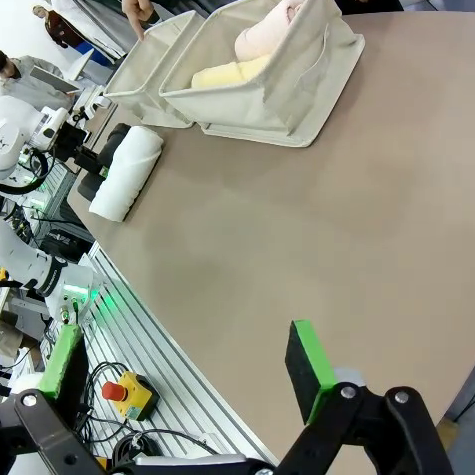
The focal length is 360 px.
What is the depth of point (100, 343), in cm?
94.9
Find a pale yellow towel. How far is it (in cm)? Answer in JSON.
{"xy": [228, 74], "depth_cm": 54.4}
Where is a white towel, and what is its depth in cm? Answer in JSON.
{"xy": [135, 157], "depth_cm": 72.8}
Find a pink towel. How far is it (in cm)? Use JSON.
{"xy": [257, 40], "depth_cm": 49.3}
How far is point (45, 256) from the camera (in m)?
1.03
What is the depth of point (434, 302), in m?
0.27
